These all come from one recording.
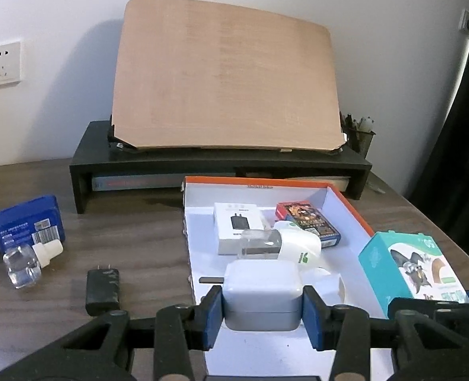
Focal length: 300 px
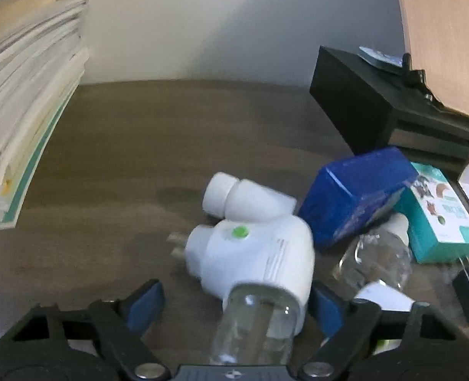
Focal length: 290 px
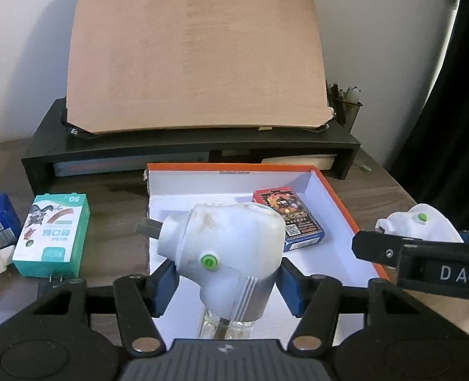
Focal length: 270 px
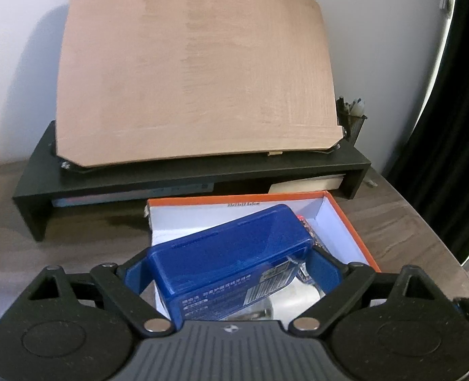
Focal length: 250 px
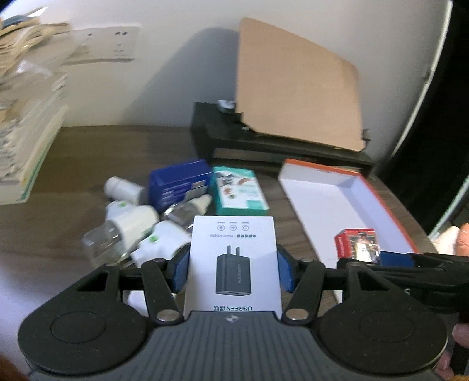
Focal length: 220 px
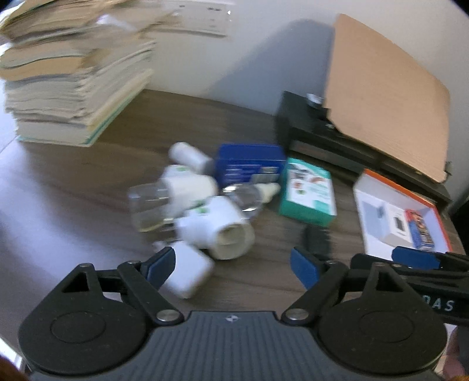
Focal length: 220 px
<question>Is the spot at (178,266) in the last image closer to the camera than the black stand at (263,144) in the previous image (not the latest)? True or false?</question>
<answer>true</answer>
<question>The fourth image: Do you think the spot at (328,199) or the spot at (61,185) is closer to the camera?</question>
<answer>the spot at (61,185)</answer>
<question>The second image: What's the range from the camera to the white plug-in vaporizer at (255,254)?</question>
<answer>122 mm</answer>
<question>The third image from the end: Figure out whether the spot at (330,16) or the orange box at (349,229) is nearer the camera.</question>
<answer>the orange box at (349,229)</answer>
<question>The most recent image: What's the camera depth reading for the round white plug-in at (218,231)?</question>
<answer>196 mm</answer>
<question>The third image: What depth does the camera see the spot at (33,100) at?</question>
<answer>385 mm</answer>
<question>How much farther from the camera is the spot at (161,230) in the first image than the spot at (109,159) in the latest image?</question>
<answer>88 mm</answer>
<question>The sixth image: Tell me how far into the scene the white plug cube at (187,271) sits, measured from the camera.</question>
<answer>181 mm</answer>
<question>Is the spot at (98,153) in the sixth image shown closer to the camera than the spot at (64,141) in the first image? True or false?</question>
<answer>true</answer>
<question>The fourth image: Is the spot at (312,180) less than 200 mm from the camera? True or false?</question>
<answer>false</answer>
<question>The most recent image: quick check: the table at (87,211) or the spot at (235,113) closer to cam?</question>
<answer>the table at (87,211)</answer>
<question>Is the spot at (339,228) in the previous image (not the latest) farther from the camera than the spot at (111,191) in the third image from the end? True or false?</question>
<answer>true</answer>
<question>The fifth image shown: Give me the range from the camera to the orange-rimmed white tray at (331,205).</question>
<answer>425 mm</answer>
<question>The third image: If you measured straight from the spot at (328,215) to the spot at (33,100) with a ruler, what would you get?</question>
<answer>535 mm</answer>
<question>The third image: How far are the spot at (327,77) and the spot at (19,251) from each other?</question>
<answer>648 mm</answer>
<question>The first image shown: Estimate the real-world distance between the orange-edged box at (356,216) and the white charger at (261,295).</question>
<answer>297 mm</answer>
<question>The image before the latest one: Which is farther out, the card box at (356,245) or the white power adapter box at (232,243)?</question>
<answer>the card box</answer>
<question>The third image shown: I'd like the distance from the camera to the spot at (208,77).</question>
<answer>344 mm</answer>
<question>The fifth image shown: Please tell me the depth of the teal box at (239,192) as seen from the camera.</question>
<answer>330 mm</answer>
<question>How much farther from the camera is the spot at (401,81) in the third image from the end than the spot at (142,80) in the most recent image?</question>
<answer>141 mm</answer>
